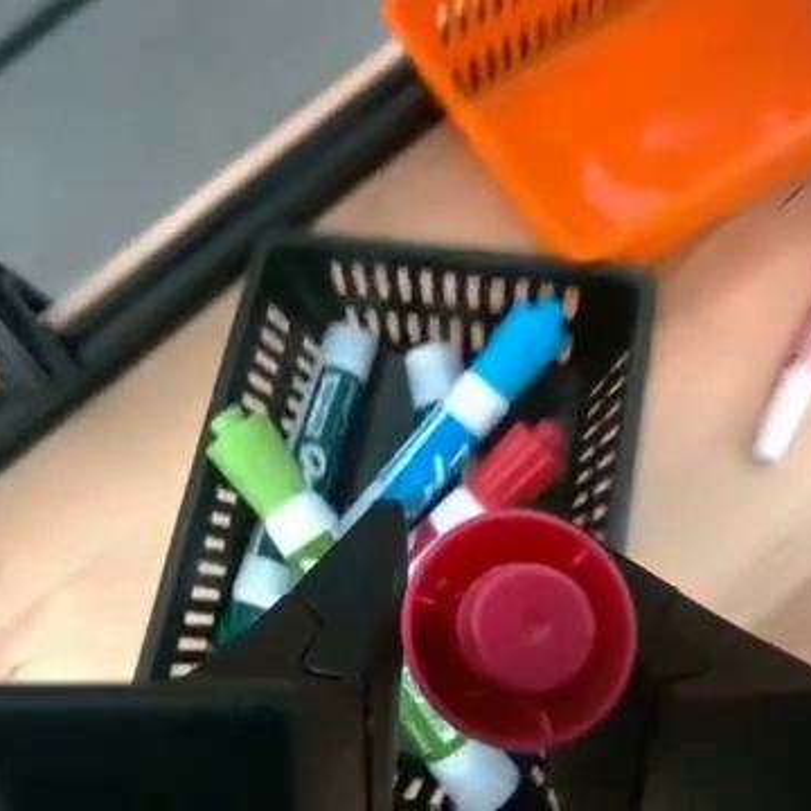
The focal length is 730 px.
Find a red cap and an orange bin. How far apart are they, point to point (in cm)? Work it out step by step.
Red cap: pixel (519, 620), depth ~ 6.0 cm
Orange bin: pixel (640, 109), depth ~ 25.8 cm
Gap across the image ~ 14.7 cm
Depth gap = 25.8 - 6.0 = 19.8 cm
Total distance = sqrt(gap across the image**2 + depth gap**2) = sqrt(14.7**2 + 19.8**2) = 24.7 cm
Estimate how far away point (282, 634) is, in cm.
6.6
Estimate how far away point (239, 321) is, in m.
0.207
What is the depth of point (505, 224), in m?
0.258
